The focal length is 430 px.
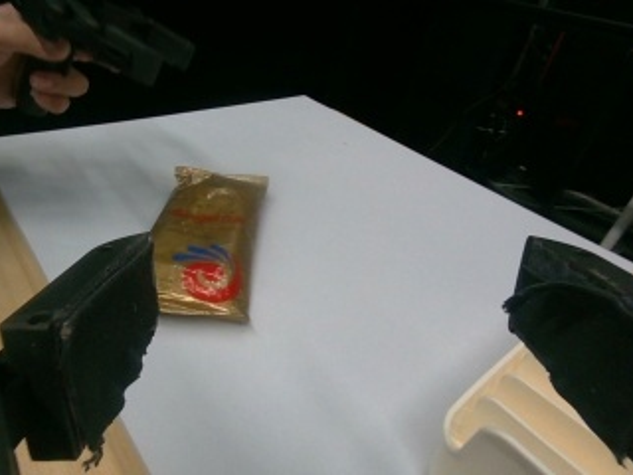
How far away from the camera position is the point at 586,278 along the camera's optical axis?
0.078m

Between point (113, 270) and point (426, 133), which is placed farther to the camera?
point (426, 133)

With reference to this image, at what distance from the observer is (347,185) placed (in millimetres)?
520

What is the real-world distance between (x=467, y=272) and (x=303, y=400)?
0.720 feet

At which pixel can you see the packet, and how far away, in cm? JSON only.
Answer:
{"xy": [208, 246], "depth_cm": 34.3}

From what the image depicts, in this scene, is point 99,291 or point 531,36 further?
point 531,36

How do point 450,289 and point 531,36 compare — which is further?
point 531,36

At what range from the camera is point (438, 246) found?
17.47 inches

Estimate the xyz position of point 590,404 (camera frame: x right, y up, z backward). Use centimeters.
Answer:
(4.8, -2.9, -7.8)

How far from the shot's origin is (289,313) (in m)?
0.334

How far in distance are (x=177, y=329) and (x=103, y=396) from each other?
0.793 feet

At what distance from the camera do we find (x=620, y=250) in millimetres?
1747

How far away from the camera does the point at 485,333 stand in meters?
0.352

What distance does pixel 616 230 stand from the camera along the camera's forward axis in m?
1.631

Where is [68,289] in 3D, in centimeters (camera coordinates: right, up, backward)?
(-4.0, -0.8, -6.7)

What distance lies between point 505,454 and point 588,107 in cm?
210.4

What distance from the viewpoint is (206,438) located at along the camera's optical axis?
0.795 feet
